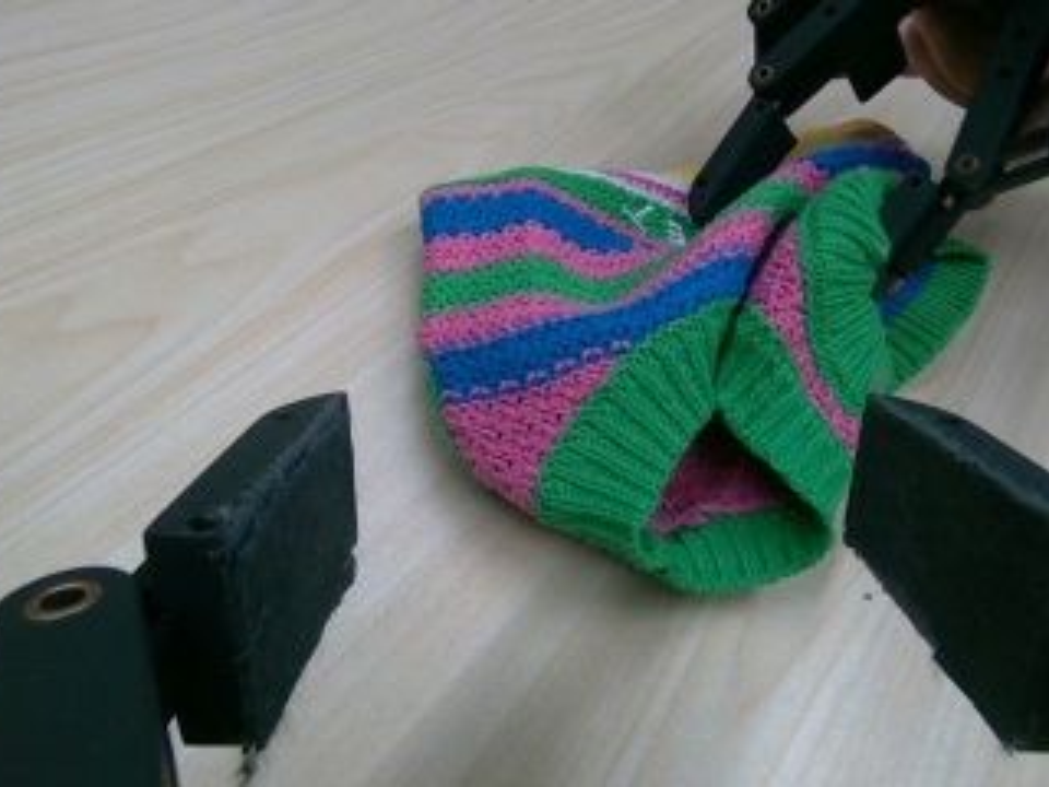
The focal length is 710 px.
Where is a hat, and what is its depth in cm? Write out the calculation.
Position in the image: (585, 329)
Edges: (693, 231), (741, 589)
Apparent size = √((741 − 693)² + (589 − 231)²) = 361 px
True size ≈ 8.5 cm
Distance = focal length × true size ÷ apparent size = 710 × 8.5 ÷ 361 = 16.7 cm
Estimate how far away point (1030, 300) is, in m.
0.263
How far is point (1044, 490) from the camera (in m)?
0.070
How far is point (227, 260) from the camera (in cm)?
20.2
